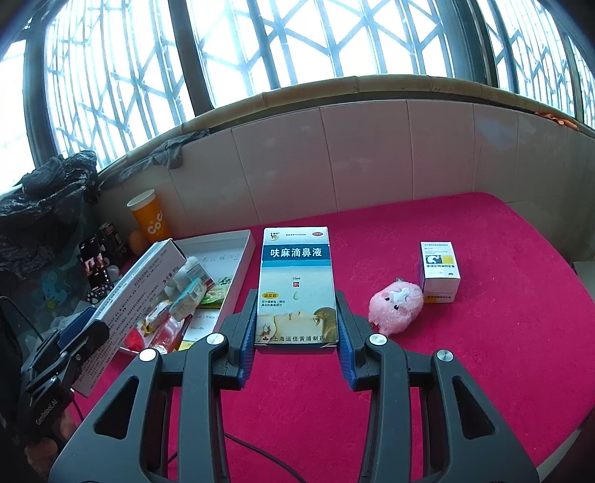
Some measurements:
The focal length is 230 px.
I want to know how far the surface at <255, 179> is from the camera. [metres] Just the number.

0.528

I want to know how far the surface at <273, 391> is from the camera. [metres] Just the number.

0.240

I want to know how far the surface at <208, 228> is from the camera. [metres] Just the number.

0.611

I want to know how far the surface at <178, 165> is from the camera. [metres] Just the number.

0.499

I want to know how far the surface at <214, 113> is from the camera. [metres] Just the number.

0.467

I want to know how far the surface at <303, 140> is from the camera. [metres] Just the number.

0.473

